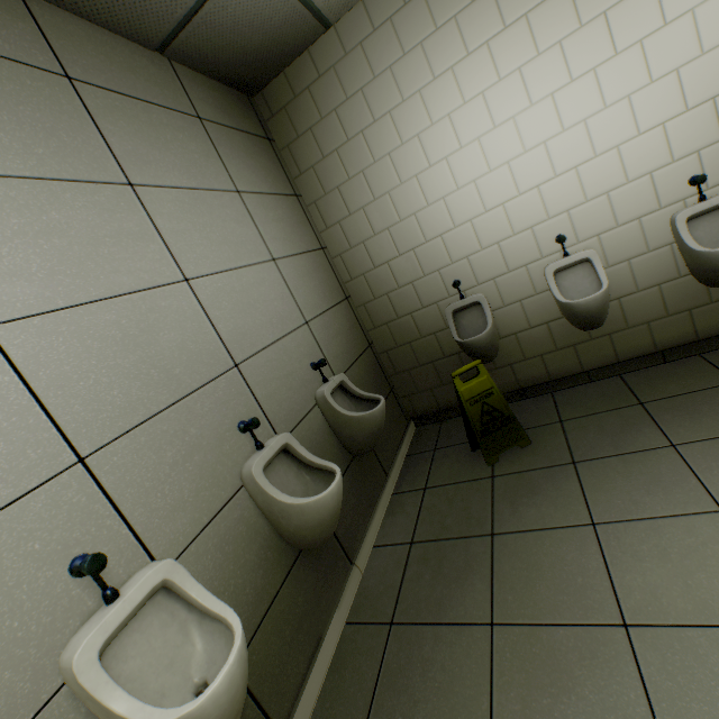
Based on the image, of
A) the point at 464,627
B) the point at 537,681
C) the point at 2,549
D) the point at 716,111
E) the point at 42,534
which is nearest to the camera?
the point at 2,549

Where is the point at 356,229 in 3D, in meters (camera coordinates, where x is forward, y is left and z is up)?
(3.15, 0.02, 1.14)

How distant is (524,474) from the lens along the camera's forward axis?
7.63 ft

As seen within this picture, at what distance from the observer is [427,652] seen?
1.59 meters

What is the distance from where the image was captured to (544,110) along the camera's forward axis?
244 centimetres

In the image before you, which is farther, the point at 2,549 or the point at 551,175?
the point at 551,175

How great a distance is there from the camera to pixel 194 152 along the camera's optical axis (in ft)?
7.07

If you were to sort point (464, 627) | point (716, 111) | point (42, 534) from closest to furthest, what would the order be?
point (42, 534)
point (464, 627)
point (716, 111)

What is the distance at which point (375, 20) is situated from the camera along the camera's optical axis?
257cm

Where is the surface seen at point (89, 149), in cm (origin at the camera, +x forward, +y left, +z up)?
(156, 118, 91)

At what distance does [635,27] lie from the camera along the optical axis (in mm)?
2162

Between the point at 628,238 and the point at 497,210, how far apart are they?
3.02ft

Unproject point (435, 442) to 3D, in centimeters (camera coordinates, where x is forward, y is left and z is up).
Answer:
(322, -68, -74)

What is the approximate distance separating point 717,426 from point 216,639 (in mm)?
2641

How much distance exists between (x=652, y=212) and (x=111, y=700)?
3.59 metres

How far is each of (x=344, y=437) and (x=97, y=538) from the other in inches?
57.9

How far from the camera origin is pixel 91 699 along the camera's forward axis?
0.95 metres

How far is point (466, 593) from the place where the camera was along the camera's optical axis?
176 cm

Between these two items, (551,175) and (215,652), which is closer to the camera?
(215,652)

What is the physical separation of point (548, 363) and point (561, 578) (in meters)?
1.83

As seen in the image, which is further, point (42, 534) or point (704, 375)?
point (704, 375)

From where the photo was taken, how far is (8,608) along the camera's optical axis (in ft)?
3.08

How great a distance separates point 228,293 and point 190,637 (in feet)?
5.04
